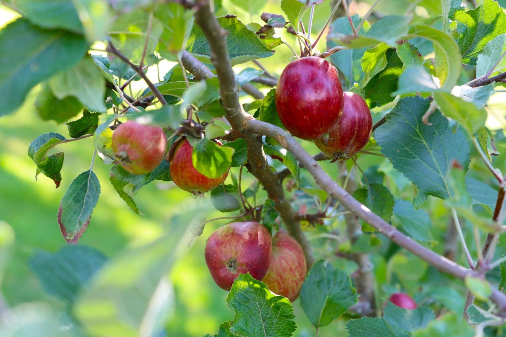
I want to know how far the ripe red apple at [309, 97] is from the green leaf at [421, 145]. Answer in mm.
Approximately 108mm.

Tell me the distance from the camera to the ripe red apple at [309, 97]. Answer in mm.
Approximately 560mm.

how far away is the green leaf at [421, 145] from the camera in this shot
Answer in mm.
Approximately 585mm.

